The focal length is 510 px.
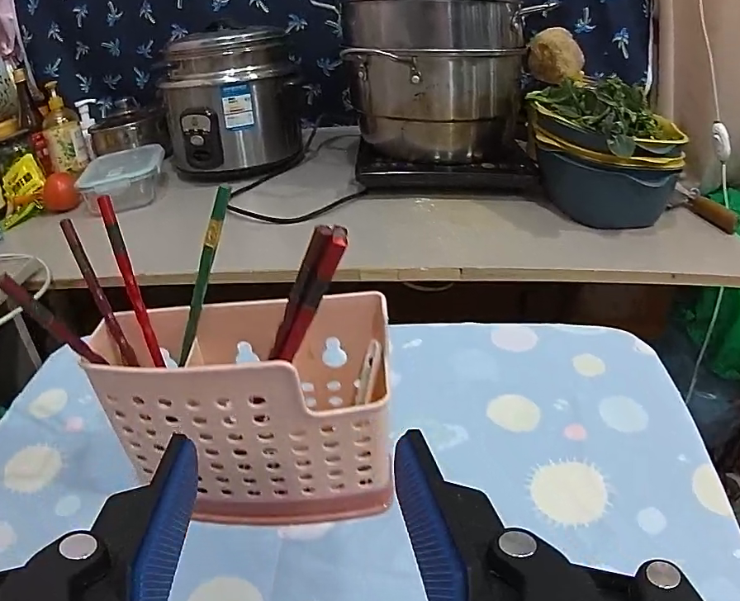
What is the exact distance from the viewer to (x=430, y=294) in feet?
2.15

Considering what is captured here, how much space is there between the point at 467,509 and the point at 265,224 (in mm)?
649

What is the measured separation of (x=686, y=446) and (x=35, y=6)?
1.46m

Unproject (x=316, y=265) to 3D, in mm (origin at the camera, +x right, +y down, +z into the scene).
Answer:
(-24, -16, 233)

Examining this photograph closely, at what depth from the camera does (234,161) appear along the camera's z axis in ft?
2.70

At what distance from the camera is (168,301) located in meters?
0.65

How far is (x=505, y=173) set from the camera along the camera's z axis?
2.397 feet

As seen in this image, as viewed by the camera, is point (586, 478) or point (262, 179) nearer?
point (586, 478)

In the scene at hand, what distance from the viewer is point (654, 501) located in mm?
328

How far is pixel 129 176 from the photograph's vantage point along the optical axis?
0.75m

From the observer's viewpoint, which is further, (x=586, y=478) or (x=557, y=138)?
(x=557, y=138)

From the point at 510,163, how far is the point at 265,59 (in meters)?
0.43

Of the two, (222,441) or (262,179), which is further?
(262,179)

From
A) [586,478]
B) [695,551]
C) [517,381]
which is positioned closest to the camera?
[695,551]

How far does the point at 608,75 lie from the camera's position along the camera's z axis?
87.7 cm

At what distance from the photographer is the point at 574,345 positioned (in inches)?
19.64

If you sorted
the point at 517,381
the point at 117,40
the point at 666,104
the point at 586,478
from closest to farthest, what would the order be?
the point at 586,478 < the point at 517,381 < the point at 666,104 < the point at 117,40

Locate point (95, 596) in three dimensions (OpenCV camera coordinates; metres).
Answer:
(-0.040, 0.045, 0.060)

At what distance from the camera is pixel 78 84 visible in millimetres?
1035

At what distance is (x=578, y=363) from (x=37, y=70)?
1314mm

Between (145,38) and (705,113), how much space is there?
1216mm

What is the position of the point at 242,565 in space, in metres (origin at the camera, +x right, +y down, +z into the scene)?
(-0.082, 0.180, 0.307)

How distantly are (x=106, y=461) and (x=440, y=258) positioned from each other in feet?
1.37
